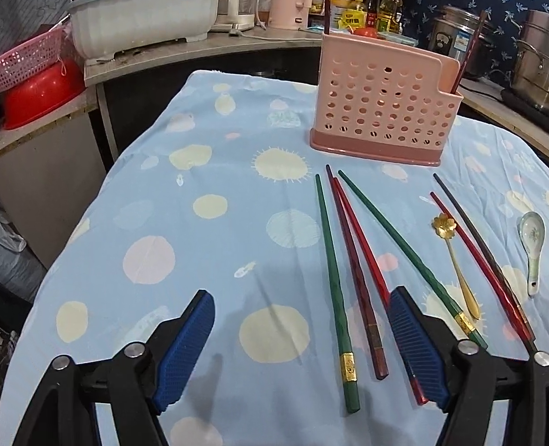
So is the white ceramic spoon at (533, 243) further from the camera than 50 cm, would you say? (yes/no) no
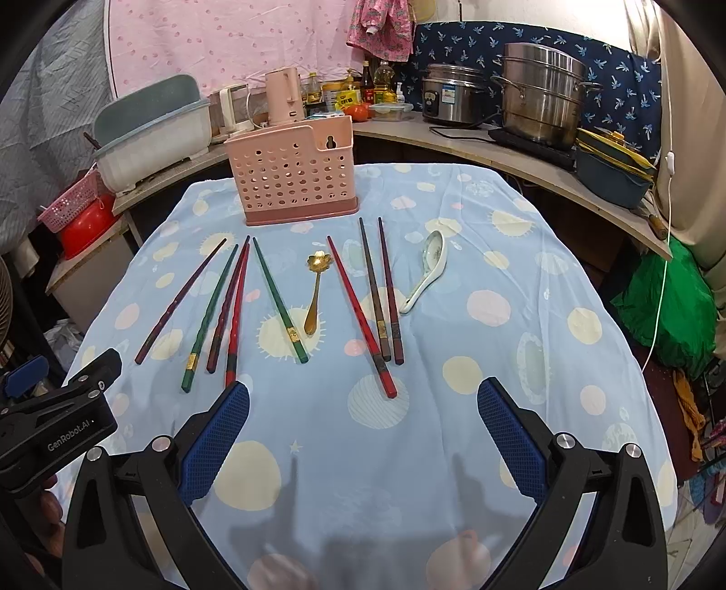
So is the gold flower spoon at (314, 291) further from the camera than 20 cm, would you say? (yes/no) yes
